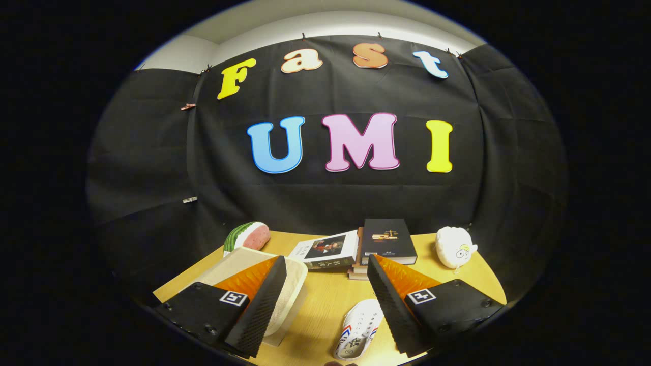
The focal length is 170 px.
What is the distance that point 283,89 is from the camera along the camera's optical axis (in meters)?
0.747

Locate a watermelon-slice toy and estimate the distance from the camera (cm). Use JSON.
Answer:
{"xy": [247, 237], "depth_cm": 60.7}

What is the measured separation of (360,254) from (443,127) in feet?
2.757

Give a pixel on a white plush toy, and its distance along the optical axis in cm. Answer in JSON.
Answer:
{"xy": [454, 248], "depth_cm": 42.4}

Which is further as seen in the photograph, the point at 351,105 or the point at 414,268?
the point at 351,105

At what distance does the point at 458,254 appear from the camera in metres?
0.399

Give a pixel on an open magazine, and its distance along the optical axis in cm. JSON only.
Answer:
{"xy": [327, 250], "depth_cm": 54.4}

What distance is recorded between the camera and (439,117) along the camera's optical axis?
687 mm

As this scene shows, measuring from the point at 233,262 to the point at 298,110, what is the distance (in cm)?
82.8

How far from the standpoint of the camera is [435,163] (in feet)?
2.504

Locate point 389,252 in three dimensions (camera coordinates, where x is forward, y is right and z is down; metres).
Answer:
(0.448, 0.178, 0.219)

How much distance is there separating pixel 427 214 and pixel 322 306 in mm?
783

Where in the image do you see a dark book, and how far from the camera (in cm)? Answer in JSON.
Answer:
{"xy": [387, 240], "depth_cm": 52.1}

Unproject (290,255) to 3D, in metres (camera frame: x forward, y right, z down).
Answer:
(0.596, -0.157, 0.297)

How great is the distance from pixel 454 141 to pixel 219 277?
1.214 meters

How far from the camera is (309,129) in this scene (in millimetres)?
797

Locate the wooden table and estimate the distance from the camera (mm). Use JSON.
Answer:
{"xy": [331, 298], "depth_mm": 400}

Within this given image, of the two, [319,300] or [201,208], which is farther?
[201,208]

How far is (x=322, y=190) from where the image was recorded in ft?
2.872

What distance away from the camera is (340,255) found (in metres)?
0.483

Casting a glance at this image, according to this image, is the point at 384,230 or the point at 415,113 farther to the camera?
the point at 415,113

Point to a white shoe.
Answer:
[358, 330]

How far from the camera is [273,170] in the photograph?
878 millimetres
